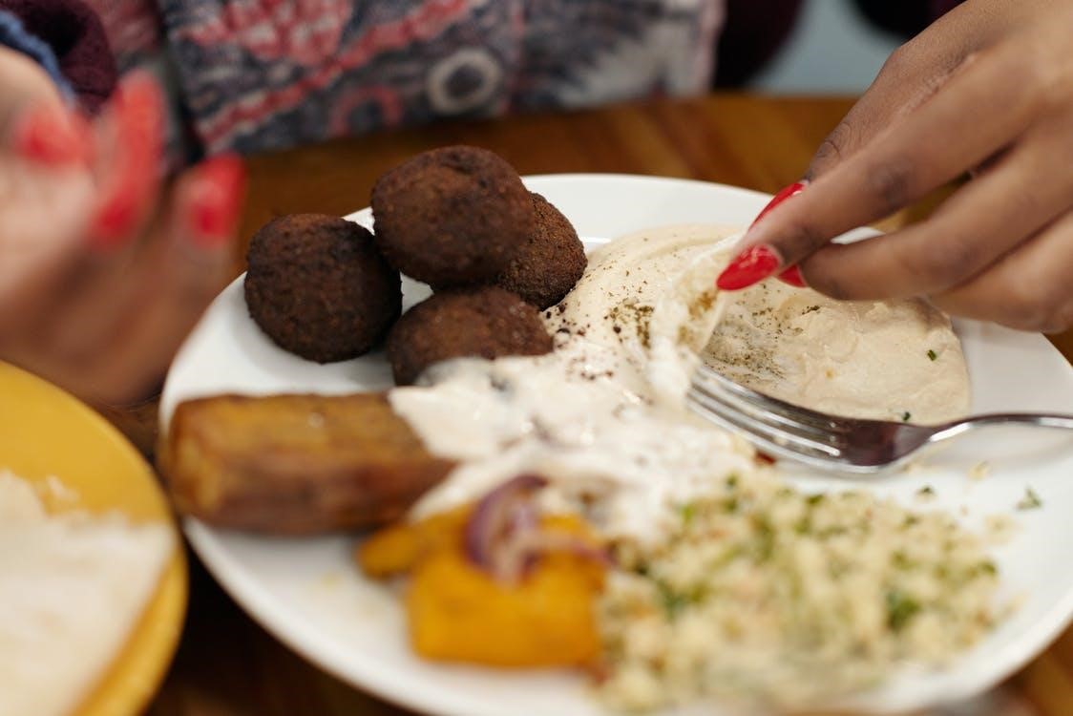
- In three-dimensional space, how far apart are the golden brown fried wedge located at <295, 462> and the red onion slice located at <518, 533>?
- approx. 5.9 cm
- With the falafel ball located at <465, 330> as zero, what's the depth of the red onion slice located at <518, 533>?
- approx. -6.7 cm
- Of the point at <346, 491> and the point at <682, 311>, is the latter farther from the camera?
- yes
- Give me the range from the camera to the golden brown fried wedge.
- approx. 39.8 cm
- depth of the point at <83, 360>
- approx. 40.6 cm
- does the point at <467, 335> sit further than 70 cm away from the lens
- no
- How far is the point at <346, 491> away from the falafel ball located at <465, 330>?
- approx. 7.0 cm
